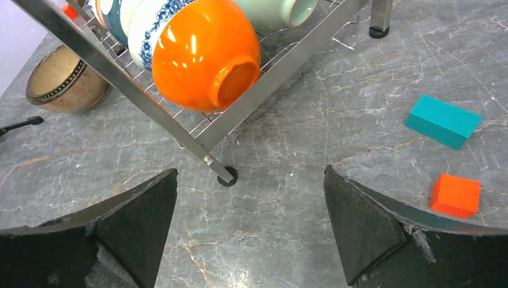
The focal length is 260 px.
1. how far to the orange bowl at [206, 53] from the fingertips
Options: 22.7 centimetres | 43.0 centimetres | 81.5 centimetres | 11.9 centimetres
11.9 centimetres
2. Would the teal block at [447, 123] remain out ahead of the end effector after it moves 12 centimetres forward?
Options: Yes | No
No
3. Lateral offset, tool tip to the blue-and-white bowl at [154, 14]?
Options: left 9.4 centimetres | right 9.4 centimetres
left 9.4 centimetres
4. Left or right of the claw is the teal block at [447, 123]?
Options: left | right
right
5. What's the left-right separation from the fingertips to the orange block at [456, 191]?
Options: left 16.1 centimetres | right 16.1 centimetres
right 16.1 centimetres
